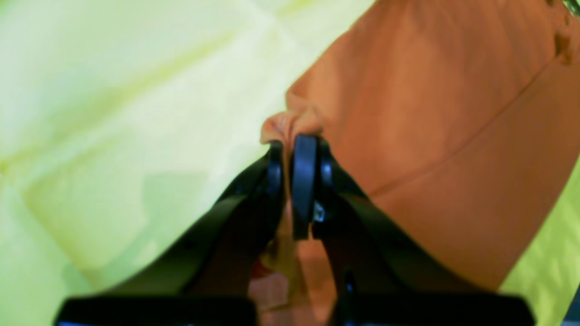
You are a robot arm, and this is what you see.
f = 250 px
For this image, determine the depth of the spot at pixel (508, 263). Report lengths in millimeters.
186 mm.

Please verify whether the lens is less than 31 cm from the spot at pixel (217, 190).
Yes.

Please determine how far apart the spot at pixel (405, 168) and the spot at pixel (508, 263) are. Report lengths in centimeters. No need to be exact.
11 cm.

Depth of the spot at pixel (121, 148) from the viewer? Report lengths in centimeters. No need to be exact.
17 cm.

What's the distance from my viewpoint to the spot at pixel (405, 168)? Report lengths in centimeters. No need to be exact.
19 cm.

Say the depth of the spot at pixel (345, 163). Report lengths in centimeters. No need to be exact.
18 cm.

